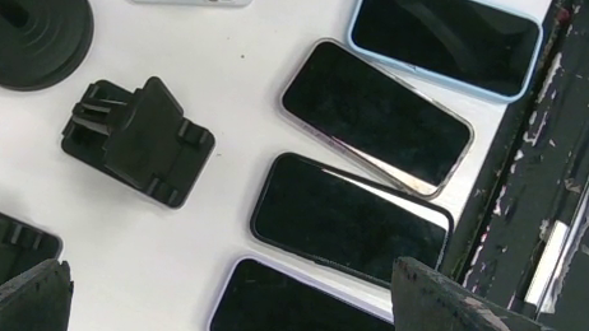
Operator: Horizontal centring check: should the phone stand @ (x=130, y=135) move left or right, with the camera held still?
[a] left
[b] right
Robot: [b] right
Operator: The phone stand @ (x=130, y=135) wider than 31 millimeters?
[a] Yes
[b] No
Robot: [a] Yes
